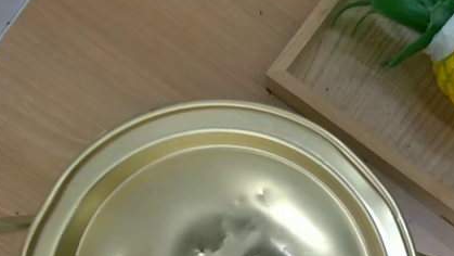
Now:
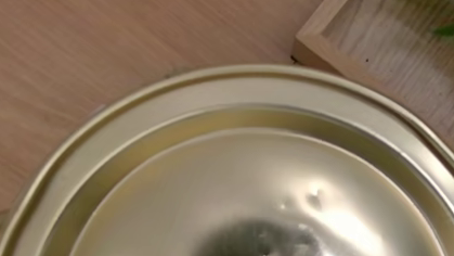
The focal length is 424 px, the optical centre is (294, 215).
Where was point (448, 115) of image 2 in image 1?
[395, 130]
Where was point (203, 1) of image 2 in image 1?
[195, 48]
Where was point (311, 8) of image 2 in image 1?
[281, 49]
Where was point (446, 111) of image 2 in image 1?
[394, 127]
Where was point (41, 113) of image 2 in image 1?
[69, 141]
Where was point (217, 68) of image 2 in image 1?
[197, 102]
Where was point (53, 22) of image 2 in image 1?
[78, 70]
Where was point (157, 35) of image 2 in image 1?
[159, 76]
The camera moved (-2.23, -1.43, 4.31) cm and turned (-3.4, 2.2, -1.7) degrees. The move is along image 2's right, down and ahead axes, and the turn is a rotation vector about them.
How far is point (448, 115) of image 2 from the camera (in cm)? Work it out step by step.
Match in image 1: (395, 130)
Lens distortion: small
Without the rotation = (395, 130) rotated by (3.4, -2.2, 1.7) degrees = (382, 107)
Shift in x = 382 − 448 = -66 px
Pixels from centre = 382 − 294 = 88 px
Depth = (focal length × move right − pixels from centre × move ahead) / shift = (424 × (-2.23) − 88 × 4.31) / (-66) = (-945.52 − 379.28) / (-66) = -1324.8 / (-66) = 20.1 cm
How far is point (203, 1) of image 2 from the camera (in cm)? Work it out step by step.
Match in image 1: (195, 48)
Lens distortion: small
Without the rotation = (195, 48) rotated by (3.4, -2.2, 1.7) degrees = (180, 13)
Shift in x = 180 − 203 = -23 px
Pixels from centre = 180 − 294 = -114 px
Depth = (focal length × move right − pixels from centre × move ahead) / shift = (424 × (-2.23) − (-114) × 4.31) / (-23) = (-945.52 − (-491.34)) / (-23) = -454.18 / (-23) = 19.7 cm
